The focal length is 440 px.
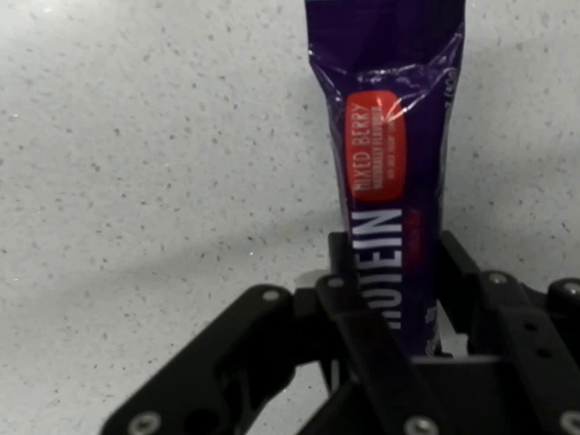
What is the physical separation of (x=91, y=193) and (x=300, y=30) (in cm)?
12.5

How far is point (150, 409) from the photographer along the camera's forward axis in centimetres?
8.4

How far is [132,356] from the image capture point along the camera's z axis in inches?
9.51

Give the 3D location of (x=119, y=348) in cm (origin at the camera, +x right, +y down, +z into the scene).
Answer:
(-9.0, 7.0, 24.0)

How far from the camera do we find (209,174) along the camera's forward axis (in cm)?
21.3

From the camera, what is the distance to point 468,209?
21.4cm

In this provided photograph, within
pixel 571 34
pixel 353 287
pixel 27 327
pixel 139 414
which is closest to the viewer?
pixel 139 414

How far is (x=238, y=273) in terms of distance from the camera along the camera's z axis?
227 mm

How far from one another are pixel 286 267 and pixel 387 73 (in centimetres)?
12.4

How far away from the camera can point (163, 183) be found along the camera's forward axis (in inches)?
8.46

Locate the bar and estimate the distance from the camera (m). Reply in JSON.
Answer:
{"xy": [425, 138], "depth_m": 0.130}

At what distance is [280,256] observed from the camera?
0.734 feet

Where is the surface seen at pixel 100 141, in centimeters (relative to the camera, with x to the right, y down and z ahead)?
(-8.8, -3.6, 21.1)

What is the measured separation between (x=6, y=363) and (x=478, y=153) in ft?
0.877

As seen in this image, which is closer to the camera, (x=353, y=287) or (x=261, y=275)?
(x=353, y=287)

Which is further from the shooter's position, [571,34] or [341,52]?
[571,34]

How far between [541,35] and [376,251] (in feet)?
0.434

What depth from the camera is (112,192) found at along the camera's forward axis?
21.7 centimetres
